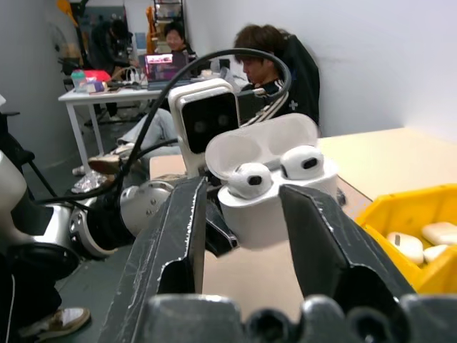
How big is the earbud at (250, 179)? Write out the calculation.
Actual size ≈ 1.7 cm
Edges: (250, 163), (250, 199)
Size in pixels = 199 - 163 = 36 px
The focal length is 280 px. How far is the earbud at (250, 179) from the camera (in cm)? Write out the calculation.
Depth = focal length · actual size / size in pixels = 280 · 1.7 / 36 = 13.2 cm
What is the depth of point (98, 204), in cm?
27.6
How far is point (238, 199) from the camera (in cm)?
12.8
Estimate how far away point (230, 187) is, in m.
0.136
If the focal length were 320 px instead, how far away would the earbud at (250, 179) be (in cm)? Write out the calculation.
Depth = focal length · actual size / size in pixels = 320 · 1.7 / 36 = 15.1 cm
